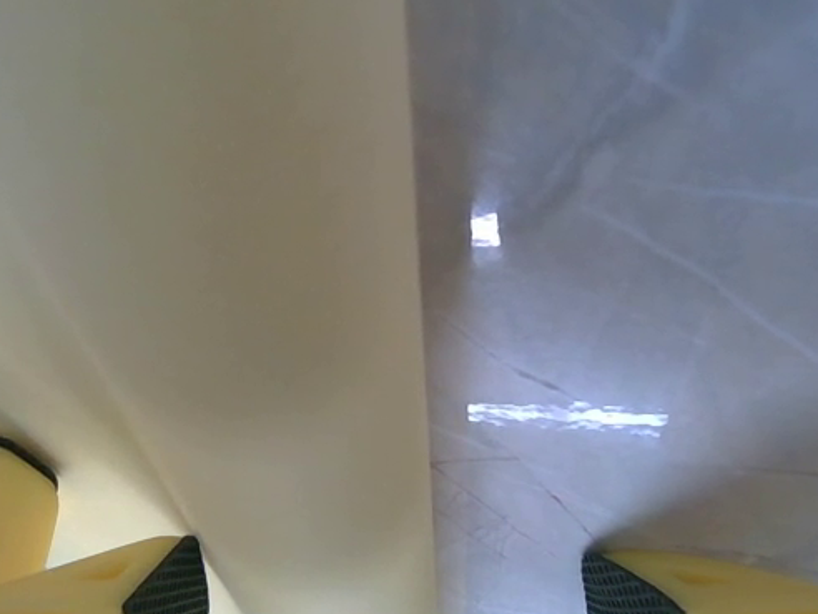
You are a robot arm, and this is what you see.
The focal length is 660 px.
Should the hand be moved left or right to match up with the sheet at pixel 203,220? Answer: Left.
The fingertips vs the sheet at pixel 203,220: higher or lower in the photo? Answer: Lower.
